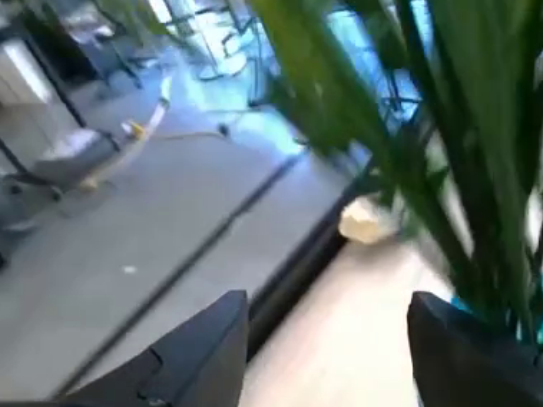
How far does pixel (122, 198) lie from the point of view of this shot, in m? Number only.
2.380
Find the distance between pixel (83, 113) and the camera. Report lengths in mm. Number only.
3488
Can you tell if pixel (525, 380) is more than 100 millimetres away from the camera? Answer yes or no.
No.
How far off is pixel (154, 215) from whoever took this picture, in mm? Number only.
2134
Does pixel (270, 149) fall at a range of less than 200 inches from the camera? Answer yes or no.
Yes.
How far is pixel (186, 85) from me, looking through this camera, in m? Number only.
3.232
